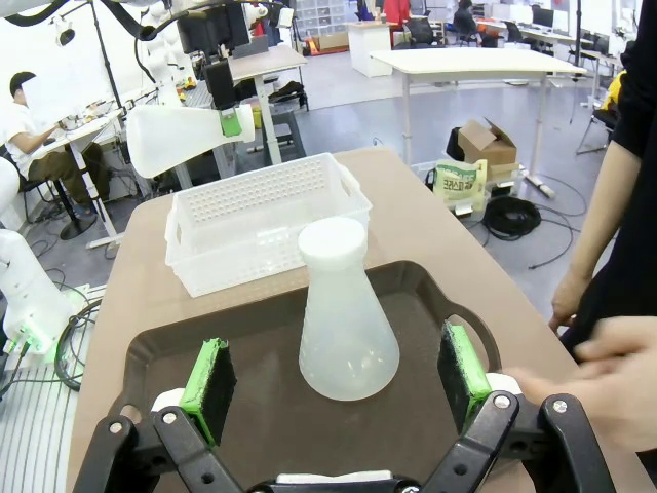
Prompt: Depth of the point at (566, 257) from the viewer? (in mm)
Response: I'd say 1696 millimeters.

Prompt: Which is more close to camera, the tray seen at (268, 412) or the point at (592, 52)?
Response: The tray seen at (268, 412).

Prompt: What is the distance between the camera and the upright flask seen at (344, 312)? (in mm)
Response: Its depth is about 290 millimeters.

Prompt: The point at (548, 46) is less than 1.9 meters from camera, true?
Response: no

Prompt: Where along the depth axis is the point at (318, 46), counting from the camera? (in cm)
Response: 643 centimeters, roughly.

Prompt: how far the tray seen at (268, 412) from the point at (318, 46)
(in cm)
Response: Roughly 740 centimeters in a straight line.

